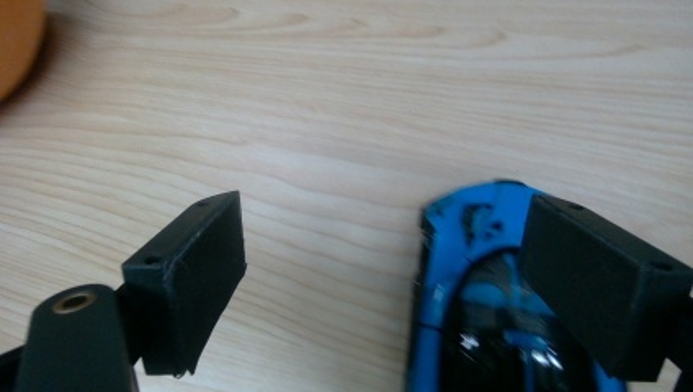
(1) Between the spot at [268, 206] and the spot at [162, 182], how far is it?
Options: 6.2cm | 10.1cm
Solution: 6.2cm
(2) Depth-wise, which is further back, the spot at [327, 267] or the spot at [314, 66]?
Options: the spot at [327, 267] | the spot at [314, 66]
Solution: the spot at [314, 66]
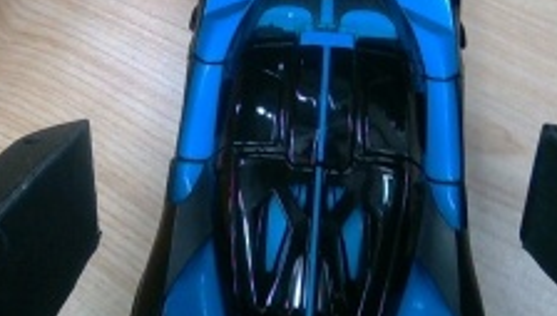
(3) Between the spot at [239, 264] and the spot at [46, 26], how far is it?
Options: 5.4cm | 11.2cm
Solution: 11.2cm
(4) Depth-wise, which is further back, the spot at [46, 26] or the spot at [190, 272]?
Options: the spot at [190, 272] | the spot at [46, 26]
Solution: the spot at [46, 26]
